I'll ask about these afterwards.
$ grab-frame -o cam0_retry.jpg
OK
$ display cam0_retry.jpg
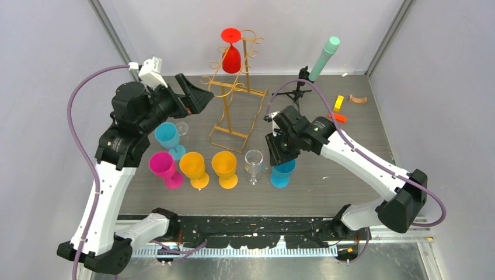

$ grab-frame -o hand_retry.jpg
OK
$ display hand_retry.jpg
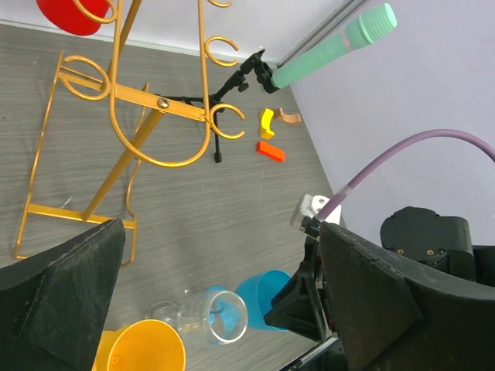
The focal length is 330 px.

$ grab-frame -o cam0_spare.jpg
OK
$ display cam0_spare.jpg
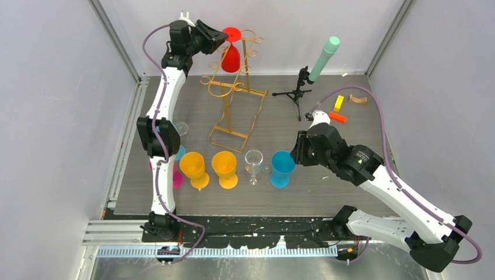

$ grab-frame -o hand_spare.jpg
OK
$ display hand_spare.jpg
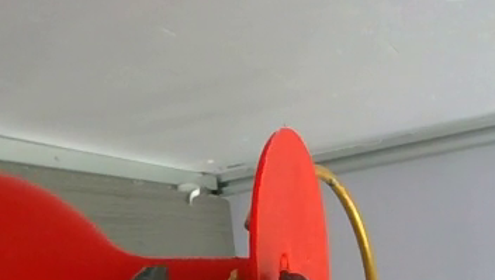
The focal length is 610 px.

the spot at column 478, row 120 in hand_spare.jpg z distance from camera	761 millimetres
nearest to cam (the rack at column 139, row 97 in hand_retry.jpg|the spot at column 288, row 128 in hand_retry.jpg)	the rack at column 139, row 97 in hand_retry.jpg
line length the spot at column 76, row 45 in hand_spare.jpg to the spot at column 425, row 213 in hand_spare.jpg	576 millimetres
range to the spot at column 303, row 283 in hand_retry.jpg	367 millimetres
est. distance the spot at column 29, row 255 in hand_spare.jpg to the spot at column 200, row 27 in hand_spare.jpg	238 millimetres
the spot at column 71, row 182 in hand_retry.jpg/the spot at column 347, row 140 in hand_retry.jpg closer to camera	the spot at column 71, row 182 in hand_retry.jpg
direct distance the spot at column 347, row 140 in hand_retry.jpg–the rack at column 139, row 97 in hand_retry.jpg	769 millimetres
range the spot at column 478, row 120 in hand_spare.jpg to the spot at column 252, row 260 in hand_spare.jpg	697 millimetres
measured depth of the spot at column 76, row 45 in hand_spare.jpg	383 millimetres
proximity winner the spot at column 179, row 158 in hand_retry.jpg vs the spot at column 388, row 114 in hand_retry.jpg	the spot at column 179, row 158 in hand_retry.jpg
